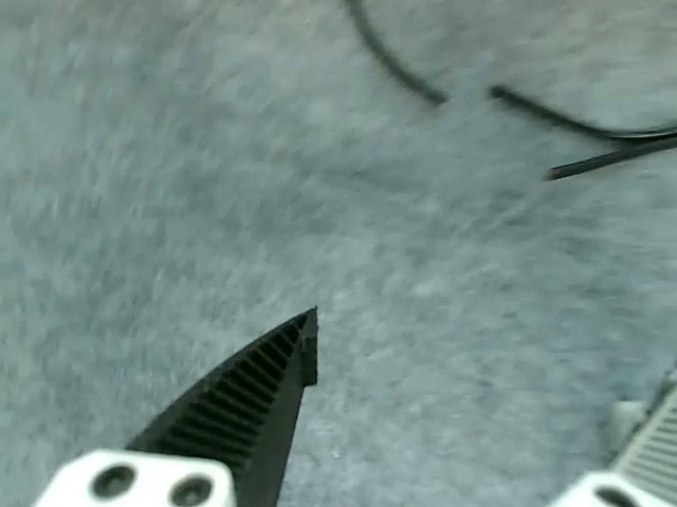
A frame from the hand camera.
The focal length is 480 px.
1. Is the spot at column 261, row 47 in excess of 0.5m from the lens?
No.
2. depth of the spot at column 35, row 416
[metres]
0.21
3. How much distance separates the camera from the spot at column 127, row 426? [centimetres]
21
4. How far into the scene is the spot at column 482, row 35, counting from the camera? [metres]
0.21
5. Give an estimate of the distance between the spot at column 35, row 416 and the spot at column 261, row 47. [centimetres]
20
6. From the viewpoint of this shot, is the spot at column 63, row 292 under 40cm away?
Yes.
